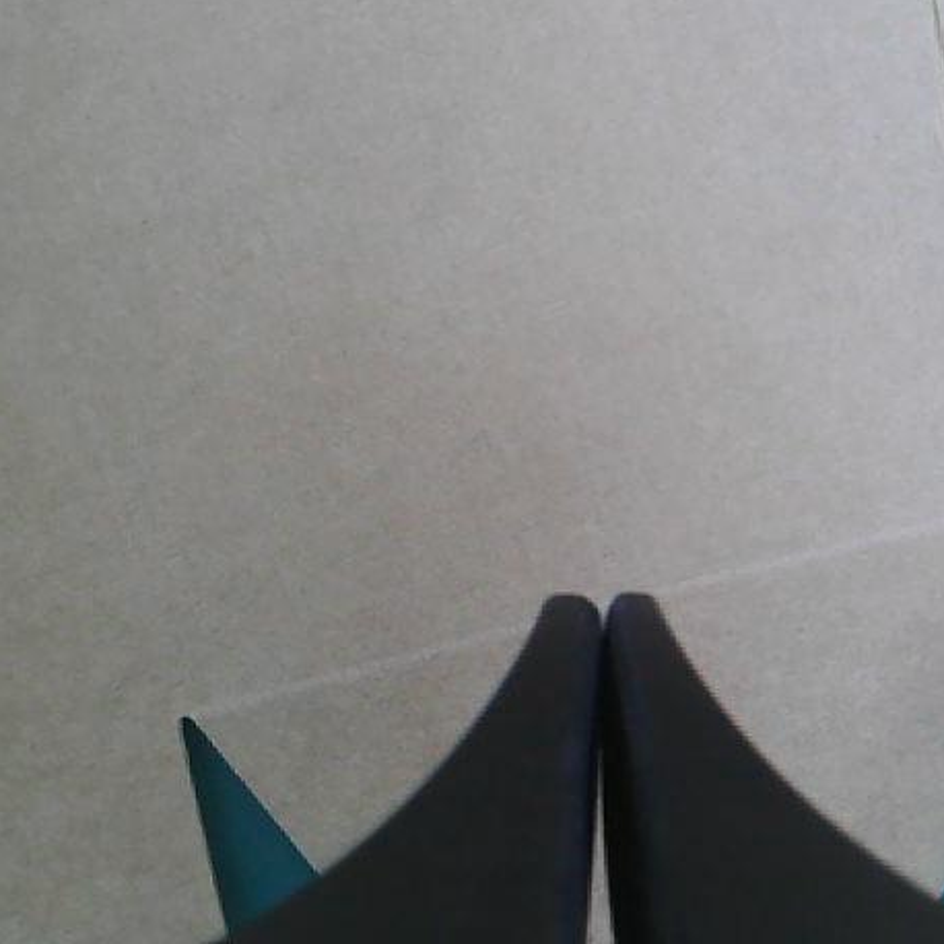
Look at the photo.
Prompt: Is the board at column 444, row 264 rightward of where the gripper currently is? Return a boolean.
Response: False

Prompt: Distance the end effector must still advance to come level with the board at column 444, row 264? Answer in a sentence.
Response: Along where the gripper points, the separation between its tips and the board at column 444, row 264 is 10.0 centimeters.

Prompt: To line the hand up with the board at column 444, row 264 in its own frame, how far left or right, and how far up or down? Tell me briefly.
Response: Move 3.0 centimeters left and 2.6 centimeters up.

